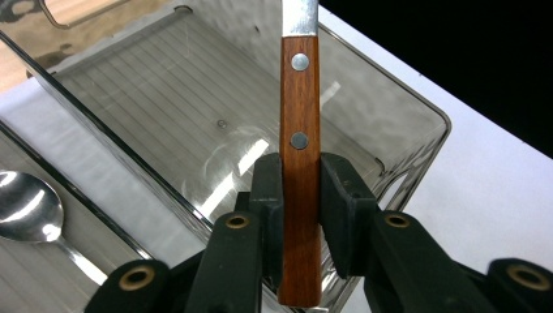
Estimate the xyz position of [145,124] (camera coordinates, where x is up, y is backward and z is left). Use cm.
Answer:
(2.6, -22.6, 10.5)

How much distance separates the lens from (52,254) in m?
0.17

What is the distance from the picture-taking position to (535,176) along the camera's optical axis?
27.8 centimetres

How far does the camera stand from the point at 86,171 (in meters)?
0.20

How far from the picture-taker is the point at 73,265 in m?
0.17

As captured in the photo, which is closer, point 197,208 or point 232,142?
point 197,208

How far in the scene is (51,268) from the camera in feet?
0.56

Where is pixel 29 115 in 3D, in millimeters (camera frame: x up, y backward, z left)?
(31, -210, 185)

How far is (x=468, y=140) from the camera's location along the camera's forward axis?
28.3cm

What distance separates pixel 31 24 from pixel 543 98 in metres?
0.68

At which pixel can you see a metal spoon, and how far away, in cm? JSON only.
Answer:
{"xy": [30, 211], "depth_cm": 17.5}

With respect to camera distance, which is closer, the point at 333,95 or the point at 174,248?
the point at 174,248

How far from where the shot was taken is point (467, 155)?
0.28 metres

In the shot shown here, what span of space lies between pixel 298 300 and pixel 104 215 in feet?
0.52

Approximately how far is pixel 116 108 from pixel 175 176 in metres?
0.08

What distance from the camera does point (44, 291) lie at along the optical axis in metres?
0.17

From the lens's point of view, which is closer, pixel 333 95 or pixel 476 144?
pixel 333 95
